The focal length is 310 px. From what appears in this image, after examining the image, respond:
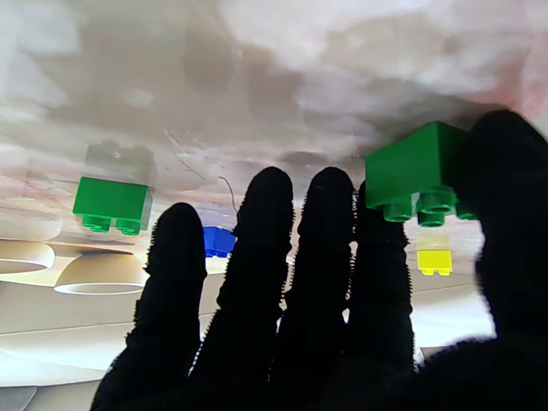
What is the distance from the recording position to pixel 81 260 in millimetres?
502

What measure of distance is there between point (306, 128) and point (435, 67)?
0.138ft

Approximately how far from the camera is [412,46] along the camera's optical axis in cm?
6.4

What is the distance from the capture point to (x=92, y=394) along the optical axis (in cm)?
43.2

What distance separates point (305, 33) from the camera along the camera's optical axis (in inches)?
2.51

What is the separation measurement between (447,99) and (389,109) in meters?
0.015

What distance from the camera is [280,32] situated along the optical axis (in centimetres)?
6.4

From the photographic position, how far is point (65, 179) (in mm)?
174

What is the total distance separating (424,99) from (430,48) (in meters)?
0.018

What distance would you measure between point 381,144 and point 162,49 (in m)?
0.069

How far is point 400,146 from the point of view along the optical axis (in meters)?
0.096

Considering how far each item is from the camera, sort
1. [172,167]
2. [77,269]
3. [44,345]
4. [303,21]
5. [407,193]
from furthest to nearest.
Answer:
[77,269], [44,345], [172,167], [407,193], [303,21]

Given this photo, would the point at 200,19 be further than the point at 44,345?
No

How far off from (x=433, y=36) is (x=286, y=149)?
59 millimetres

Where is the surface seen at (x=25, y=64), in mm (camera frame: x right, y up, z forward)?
(-63, 36, 84)

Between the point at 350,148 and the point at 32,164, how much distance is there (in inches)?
5.90

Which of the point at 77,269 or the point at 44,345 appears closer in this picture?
the point at 44,345

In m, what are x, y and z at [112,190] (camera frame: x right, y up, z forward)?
(-0.083, 0.008, 0.167)

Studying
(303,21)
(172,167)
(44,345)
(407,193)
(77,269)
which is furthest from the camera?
(77,269)

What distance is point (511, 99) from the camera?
0.247ft

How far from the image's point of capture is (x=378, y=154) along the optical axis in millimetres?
103

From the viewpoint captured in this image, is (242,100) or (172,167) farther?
(172,167)

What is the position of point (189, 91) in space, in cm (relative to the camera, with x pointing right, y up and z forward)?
(-2.3, 3.1, 8.8)
